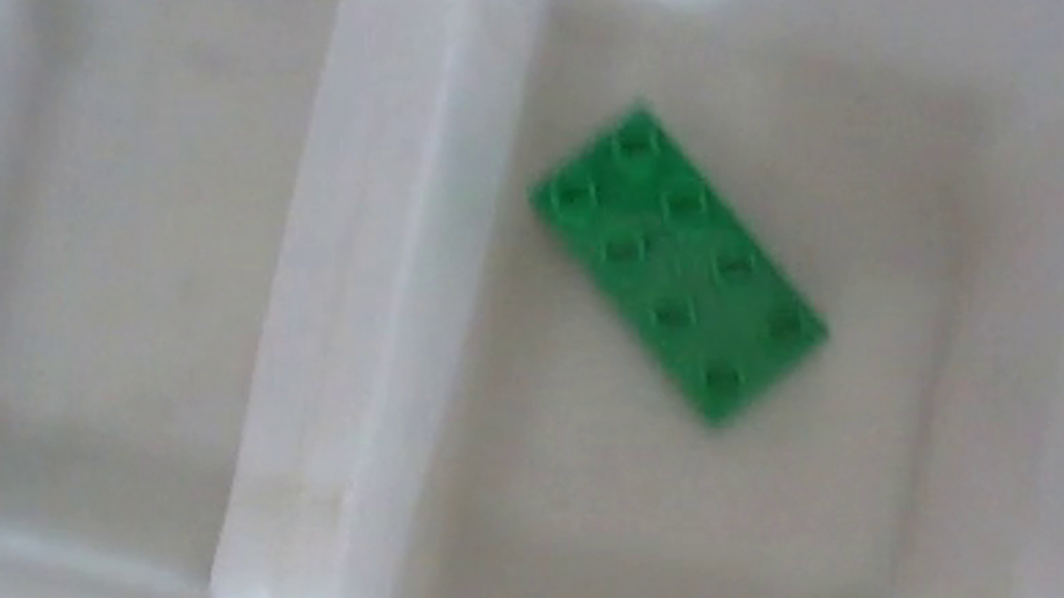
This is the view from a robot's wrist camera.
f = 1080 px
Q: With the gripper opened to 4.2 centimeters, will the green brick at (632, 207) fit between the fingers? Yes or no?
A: yes
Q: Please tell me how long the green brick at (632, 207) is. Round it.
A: Somewhere around 6 centimeters.
